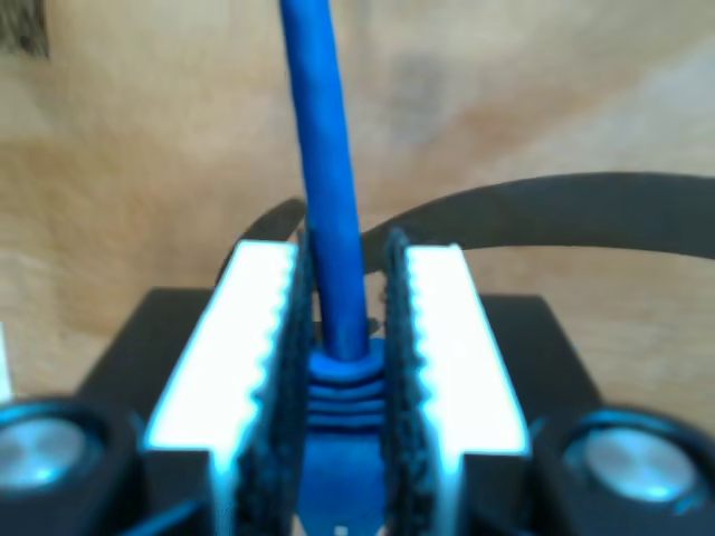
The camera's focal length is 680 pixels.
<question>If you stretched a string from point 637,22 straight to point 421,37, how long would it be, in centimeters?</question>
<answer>5.5 centimeters.</answer>
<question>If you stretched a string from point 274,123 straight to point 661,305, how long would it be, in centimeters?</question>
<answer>12.7 centimeters.</answer>
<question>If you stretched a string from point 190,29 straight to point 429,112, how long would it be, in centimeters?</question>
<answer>7.0 centimeters.</answer>
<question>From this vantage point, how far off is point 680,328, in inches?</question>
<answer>8.2 inches.</answer>
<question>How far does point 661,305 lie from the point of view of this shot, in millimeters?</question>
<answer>205 millimeters.</answer>
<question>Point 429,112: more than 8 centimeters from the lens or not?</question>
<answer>Yes.</answer>
